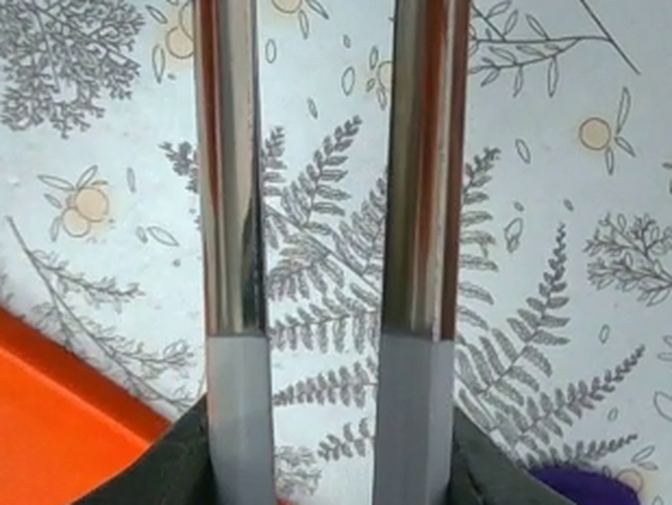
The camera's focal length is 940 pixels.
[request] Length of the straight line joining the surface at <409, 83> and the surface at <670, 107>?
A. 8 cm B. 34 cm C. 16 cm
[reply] C
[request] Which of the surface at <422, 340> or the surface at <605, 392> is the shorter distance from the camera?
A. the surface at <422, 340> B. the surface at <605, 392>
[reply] A
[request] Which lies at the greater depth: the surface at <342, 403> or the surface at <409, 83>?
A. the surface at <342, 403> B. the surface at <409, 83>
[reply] A
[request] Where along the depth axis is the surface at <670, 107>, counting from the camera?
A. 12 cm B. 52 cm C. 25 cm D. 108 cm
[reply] C
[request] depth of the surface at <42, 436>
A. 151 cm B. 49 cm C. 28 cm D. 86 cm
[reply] C
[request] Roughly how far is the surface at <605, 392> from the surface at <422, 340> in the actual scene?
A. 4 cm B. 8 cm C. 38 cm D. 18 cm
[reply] D
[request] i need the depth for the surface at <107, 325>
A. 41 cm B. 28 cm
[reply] B
